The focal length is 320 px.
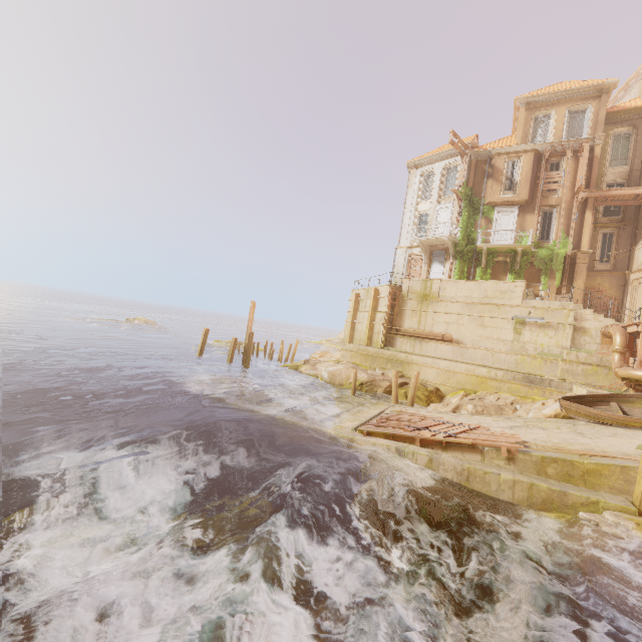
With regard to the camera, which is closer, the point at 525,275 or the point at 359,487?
the point at 359,487

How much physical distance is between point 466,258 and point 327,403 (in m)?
18.1

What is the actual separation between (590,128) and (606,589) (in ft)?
97.3

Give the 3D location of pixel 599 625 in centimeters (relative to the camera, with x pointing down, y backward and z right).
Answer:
(536, -565, 490)

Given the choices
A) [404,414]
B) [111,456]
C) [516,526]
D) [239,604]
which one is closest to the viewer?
[239,604]

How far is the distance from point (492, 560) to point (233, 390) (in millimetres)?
13787

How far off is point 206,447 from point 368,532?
6527 mm

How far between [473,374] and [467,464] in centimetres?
1078

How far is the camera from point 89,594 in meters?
4.69

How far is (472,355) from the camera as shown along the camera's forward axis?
21.2 meters

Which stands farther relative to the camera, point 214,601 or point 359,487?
point 359,487

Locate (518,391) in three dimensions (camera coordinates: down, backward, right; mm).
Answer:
(3921, -17797, 10928)

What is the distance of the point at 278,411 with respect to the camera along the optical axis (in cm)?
1395

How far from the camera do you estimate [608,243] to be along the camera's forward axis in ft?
79.7

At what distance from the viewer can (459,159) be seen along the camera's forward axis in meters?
27.9

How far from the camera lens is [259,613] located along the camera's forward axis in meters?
4.75

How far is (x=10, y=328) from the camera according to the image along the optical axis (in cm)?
3256

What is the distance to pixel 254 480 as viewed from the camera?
9.45m

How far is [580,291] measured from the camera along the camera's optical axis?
75.2 ft

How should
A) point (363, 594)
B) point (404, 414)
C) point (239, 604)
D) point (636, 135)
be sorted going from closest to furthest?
point (239, 604), point (363, 594), point (404, 414), point (636, 135)

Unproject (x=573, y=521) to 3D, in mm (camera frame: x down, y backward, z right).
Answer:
(5134, -8234, 6472)

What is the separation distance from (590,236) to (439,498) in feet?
78.1

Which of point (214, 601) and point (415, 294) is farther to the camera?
point (415, 294)
